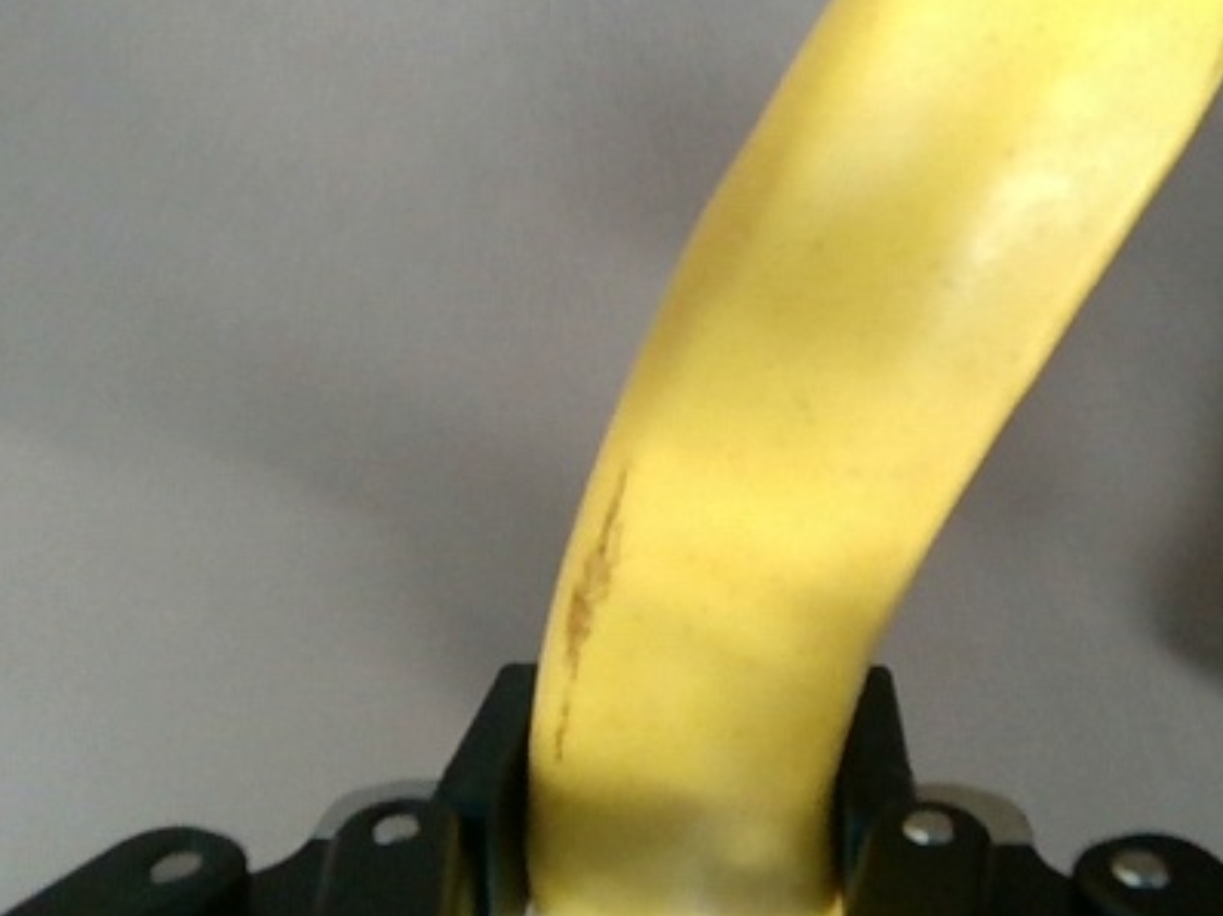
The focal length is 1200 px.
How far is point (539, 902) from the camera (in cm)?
13.5
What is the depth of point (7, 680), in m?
0.237
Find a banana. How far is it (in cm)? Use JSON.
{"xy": [1018, 56], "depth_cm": 9.9}
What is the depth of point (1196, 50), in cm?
10.0
